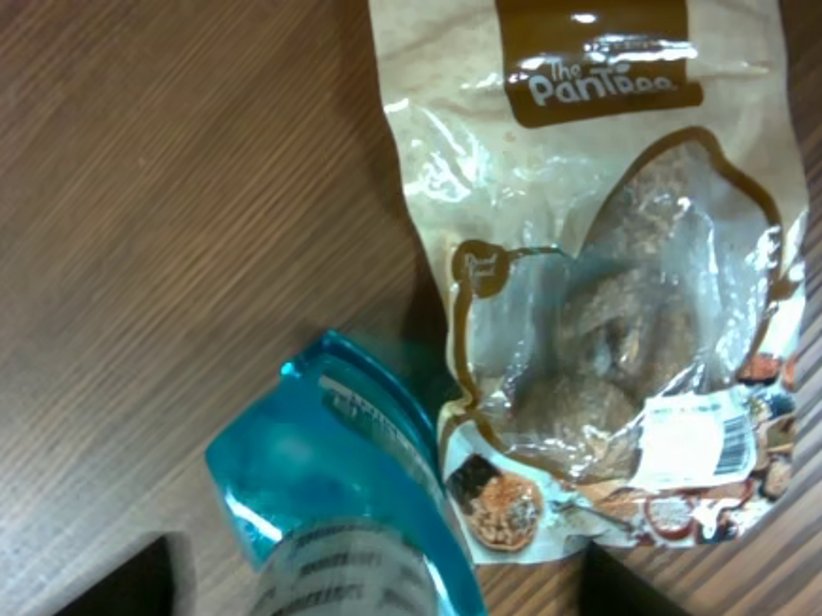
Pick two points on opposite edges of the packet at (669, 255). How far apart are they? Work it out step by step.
Actual size ~ 13.1 cm
Edges: (439, 284), (799, 239)
Size in the image = sqrt((799 - 439)**2 + (284 - 239)**2) = 363 px
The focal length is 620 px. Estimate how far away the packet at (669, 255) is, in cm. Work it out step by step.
Distance from the camera = focal length * actual size / size in the image = 620 * 13.1 / 363 = 22.4 cm
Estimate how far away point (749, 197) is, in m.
0.217
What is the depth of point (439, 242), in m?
0.238
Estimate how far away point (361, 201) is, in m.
0.245
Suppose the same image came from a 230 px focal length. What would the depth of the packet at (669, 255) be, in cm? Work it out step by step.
Distance from the camera = focal length * actual size / size in the image = 230 * 13.1 / 363 = 8.3 cm
